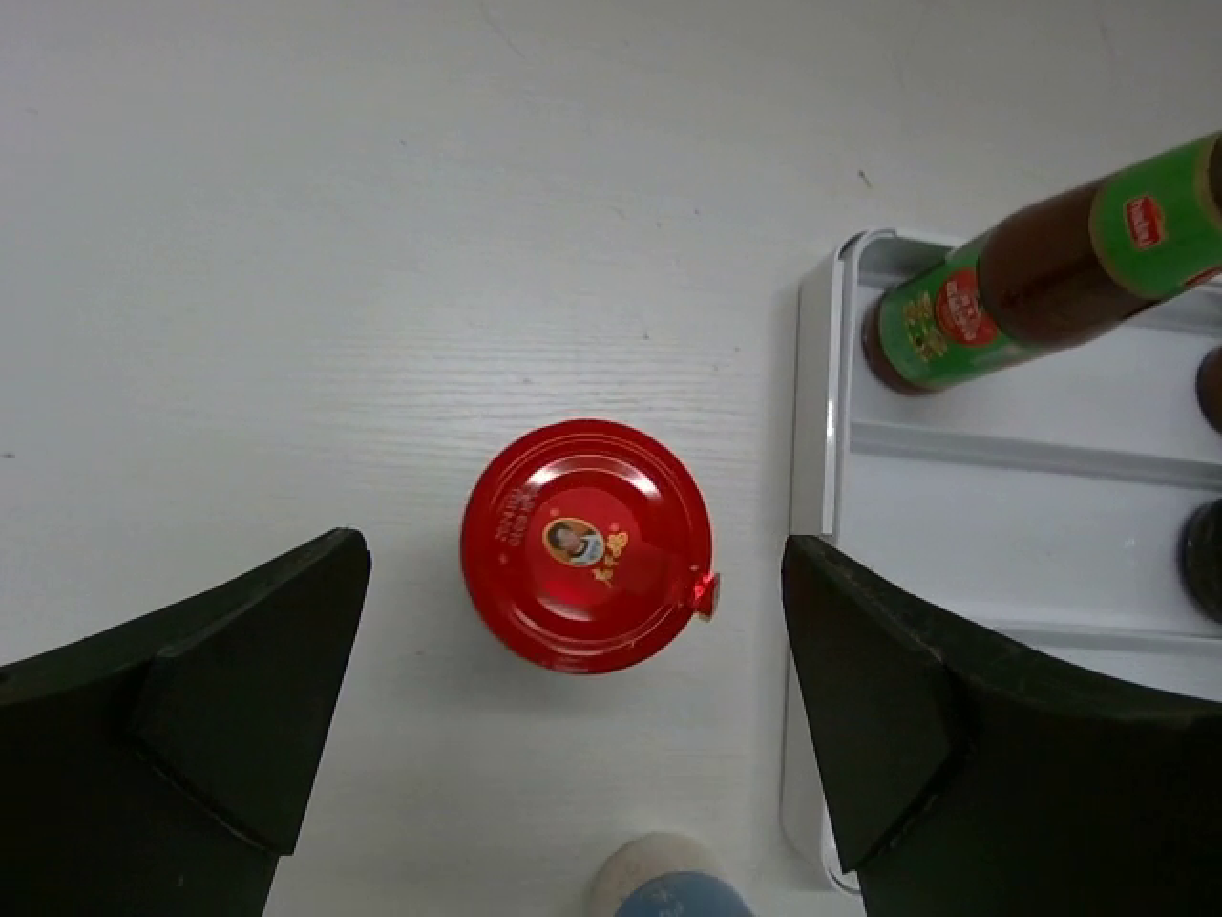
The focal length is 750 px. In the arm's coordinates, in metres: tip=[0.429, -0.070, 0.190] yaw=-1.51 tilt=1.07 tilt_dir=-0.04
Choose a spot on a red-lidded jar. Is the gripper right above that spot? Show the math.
Red-lidded jar: at (587, 533)
Spot straight below the gripper: (547, 561)
Gap right in the picture ≈ 0.010 m
Gap up in the picture ≈ 0.007 m
Picture right, in the arm's axes = (cos(yaw), sin(yaw)) = (cos(-1.51), sin(-1.51)) = (0.061, -0.998)
Picture up, in the arm's axes = (-sin(yaw), cos(yaw)) = (0.998, 0.061)
Move = gap right * picture right + gap up * picture up = 0.010 * (0.061, -0.998) + 0.007 * (0.998, 0.061) = (0.008, -0.010) m
New position = tip + move = (0.429, -0.070) + (0.008, -0.010) = (0.437, -0.080) m
Length of the move = sqrt(0.008^2 + (-0.010)^2) = 0.013 m
Lined up (within 0.02 m)? 0.013 < 0.02, so yes
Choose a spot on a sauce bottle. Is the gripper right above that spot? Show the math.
Sauce bottle: at (1114, 247)
Spot straight below the gripper: (547, 561)
Gap right in the picture ≈ 0.166 m
Gap up in the picture ≈ 0.093 m
Picture right, in the arm's axes = (cos(yaw), sin(yaw)) = (cos(-1.51), sin(-1.51)) = (0.061, -0.998)
Picture up, in the arm's axes = (-sin(yaw), cos(yaw)) = (0.998, 0.061)
Move = gap right * picture right + gap up * picture up = 0.166 * (0.061, -0.998) + 0.093 * (0.998, 0.061) = (0.103, -0.160) m
New position = tip + move = (0.429, -0.070) + (0.103, -0.160) = (0.532, -0.230) m
Length of the move = sqrt(0.103^2 + (-0.160)^2) = 0.190 m
Lined up (within 0.02 m)? 0.190 >= 0.02, so no
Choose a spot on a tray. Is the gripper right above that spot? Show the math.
Tray: at (1024, 497)
Spot straight below the gripper: (547, 561)
Gap right in the picture ≈ 0.239 m
Gap up in the picture ≈ 0.039 m
Picture right, in the arm's axes = (cos(yaw), sin(yaw)) = (cos(-1.51), sin(-1.51)) = (0.061, -0.998)
Picture up, in the arm's axes = (-sin(yaw), cos(yaw)) = (0.998, 0.061)
Move = gap right * picture right + gap up * picture up = 0.239 * (0.061, -0.998) + 0.039 * (0.998, 0.061) = (0.054, -0.236) m
New position = tip + move = (0.429, -0.070) + (0.054, -0.236) = (0.483, -0.306) m
Length of the move = sqrt(0.054^2 + (-0.236)^2) = 0.242 m
Lined up (within 0.02 m)? 0.242 >= 0.02, so no
